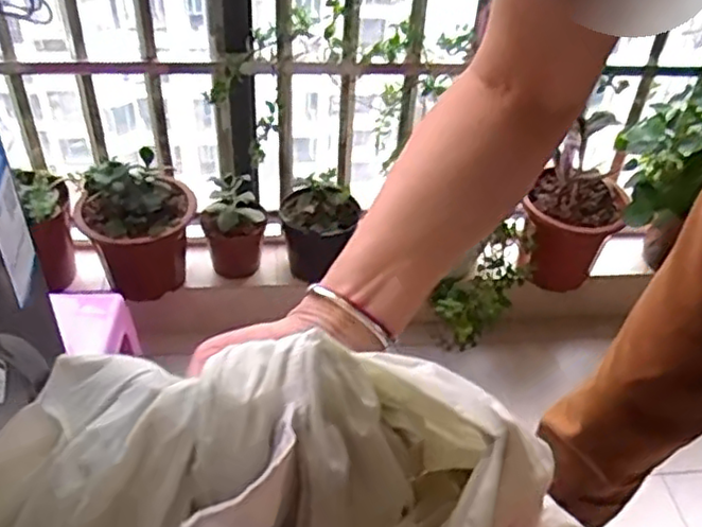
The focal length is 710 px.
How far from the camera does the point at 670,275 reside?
2.000 feet

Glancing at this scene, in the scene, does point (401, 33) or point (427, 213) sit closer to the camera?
point (427, 213)

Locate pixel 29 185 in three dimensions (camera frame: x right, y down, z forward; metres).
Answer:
(-0.504, -0.123, 1.124)

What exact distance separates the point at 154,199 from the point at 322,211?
28.5 cm

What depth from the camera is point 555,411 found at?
72.5 cm

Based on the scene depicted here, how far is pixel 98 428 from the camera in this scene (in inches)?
12.77

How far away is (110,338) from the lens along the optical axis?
1043mm

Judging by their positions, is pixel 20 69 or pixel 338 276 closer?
pixel 338 276

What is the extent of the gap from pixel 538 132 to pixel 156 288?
0.89 meters

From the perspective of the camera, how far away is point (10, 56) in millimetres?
1043

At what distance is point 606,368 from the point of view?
64.7 centimetres

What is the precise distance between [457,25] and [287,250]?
0.50 metres

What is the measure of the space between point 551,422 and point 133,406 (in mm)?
509

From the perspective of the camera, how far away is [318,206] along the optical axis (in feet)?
4.05

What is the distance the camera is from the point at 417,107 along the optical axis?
3.962ft

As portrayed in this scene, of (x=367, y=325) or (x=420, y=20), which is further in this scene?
(x=420, y=20)

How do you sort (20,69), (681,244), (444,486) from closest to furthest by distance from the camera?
(444,486) → (681,244) → (20,69)

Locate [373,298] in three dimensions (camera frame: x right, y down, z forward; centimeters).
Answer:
(1.4, 2.1, 43.1)

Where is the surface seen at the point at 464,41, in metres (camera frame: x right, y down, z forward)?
(0.187, -0.364, 1.163)

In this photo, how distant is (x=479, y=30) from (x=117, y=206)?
0.64 meters

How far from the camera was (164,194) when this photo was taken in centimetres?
115.0

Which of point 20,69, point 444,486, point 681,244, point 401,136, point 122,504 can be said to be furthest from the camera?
point 401,136

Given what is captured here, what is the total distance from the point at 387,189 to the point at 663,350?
1.014ft
